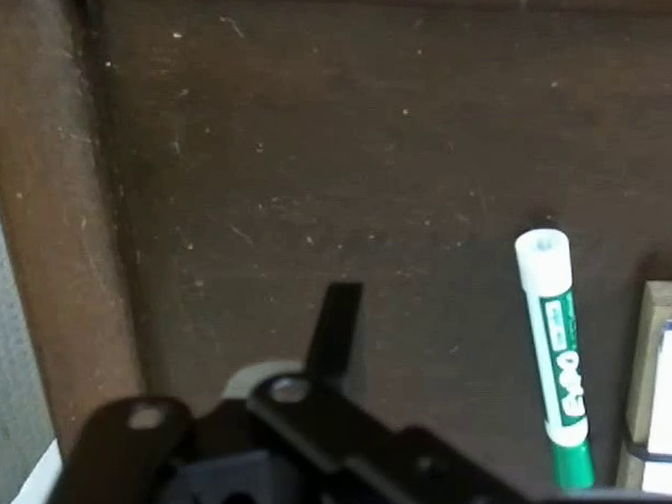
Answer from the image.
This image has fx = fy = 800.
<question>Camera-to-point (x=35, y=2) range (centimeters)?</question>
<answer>25.7</answer>
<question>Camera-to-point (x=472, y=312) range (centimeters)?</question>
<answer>30.8</answer>
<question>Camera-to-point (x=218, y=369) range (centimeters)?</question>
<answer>34.0</answer>
